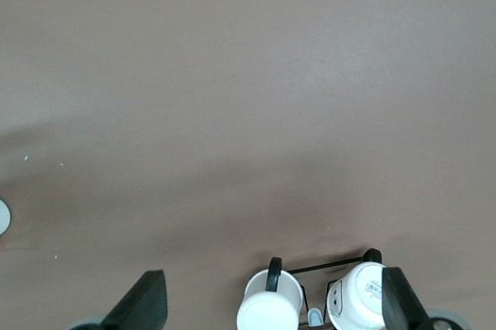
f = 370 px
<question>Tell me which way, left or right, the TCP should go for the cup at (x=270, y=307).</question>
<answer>left</answer>
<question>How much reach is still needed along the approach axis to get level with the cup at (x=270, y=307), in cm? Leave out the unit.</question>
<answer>31.7</answer>
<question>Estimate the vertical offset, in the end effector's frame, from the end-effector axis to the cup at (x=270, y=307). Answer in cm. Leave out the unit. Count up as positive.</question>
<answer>-20.8</answer>
